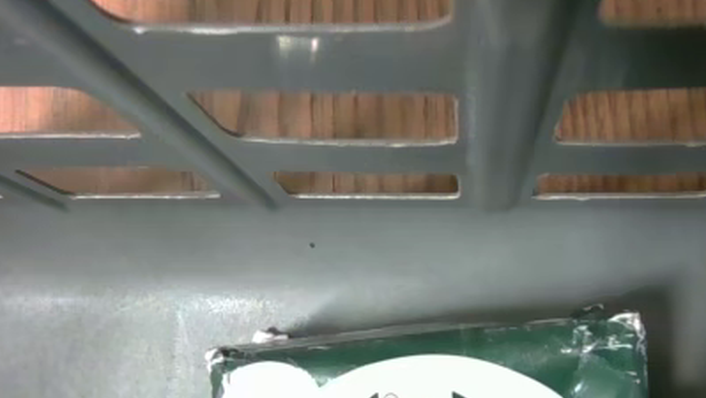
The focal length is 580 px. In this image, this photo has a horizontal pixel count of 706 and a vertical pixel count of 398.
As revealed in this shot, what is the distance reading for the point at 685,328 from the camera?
0.296 ft

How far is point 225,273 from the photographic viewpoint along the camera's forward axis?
0.105 meters

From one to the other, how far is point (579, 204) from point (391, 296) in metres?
0.036

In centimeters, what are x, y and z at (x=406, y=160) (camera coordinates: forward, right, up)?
(7.2, 0.7, 0.5)

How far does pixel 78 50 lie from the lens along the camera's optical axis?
0.050m

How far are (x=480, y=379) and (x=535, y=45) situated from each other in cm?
4.7

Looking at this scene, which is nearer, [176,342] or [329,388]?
[329,388]

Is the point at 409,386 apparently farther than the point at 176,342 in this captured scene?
No

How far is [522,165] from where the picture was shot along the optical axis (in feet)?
0.232

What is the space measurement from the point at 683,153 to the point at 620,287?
0.034 meters

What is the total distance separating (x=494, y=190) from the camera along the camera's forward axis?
0.266ft

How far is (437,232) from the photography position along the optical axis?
9.8 cm

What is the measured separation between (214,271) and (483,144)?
0.196 feet

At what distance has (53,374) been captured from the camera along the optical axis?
11.1 cm

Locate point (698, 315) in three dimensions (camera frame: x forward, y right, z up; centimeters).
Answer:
(9.0, 5.9, -2.0)

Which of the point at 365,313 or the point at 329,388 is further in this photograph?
the point at 365,313

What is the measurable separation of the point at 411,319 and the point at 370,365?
0.025 metres

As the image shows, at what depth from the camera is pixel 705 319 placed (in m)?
0.090

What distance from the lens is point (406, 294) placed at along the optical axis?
0.327 feet

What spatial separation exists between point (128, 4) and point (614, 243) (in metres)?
0.130

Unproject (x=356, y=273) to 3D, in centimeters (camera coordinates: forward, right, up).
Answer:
(10.1, 0.1, -1.3)
